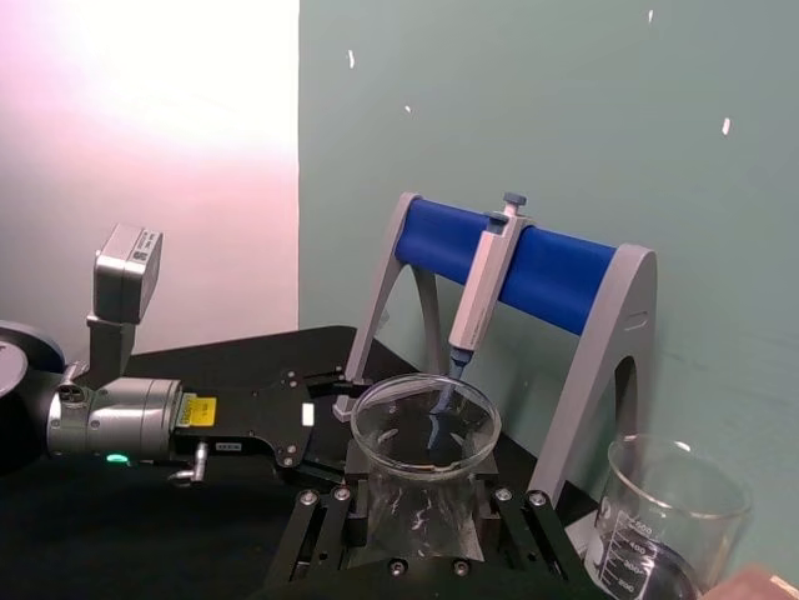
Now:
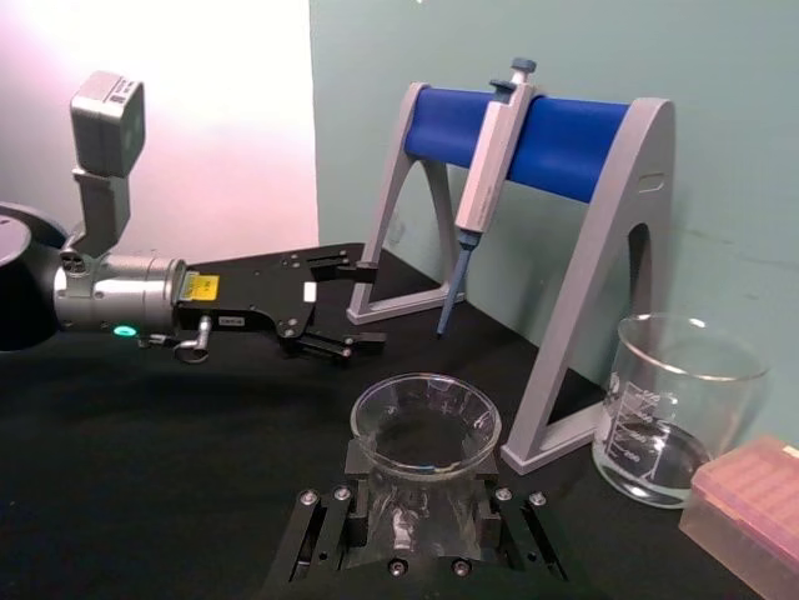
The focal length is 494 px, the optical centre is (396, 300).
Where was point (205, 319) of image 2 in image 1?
[202, 446]
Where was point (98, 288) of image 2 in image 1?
[94, 417]
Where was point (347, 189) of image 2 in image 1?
[330, 270]
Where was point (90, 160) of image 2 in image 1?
[106, 310]
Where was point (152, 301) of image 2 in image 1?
[150, 430]
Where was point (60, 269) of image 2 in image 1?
[56, 397]
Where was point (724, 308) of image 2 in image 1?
[704, 430]
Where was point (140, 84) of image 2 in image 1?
[160, 235]
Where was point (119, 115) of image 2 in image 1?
[141, 272]
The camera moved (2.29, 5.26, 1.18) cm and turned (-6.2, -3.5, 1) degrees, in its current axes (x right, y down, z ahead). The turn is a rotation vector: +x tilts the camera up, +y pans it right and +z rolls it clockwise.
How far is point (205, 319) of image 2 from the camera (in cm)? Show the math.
Same point in image 1: (202, 446)
Lens distortion: small
With the camera's turn undone = (202, 446) rotated by (6.2, 3.5, -1) degrees = (242, 390)
Parallax in y = 390 - 319 = 71 px
Pixels from centre = 390 - 300 = 90 px
Depth = (focal length * move down - pixels from centre * move ahead) / parallax = (494 * 5.26 - 90 * 1.18) / 71 = (2598.44 - 106.2) / 71 = 2492.24 / 71 = 35.1 cm
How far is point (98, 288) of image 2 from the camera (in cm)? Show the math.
Same point in image 1: (94, 417)
Lens distortion: small
With the camera's turn undone = (94, 417) rotated by (6.2, 3.5, -1) degrees = (141, 363)
Parallax in y = 363 - 288 = 75 px
Pixels from centre = 363 - 300 = 63 px
Depth = (focal length * move down - pixels from centre * move ahead) / parallax = (494 * 5.26 - 63 * 1.18) / 75 = (2598.44 - 74.34) / 75 = 2524.1 / 75 = 33.7 cm
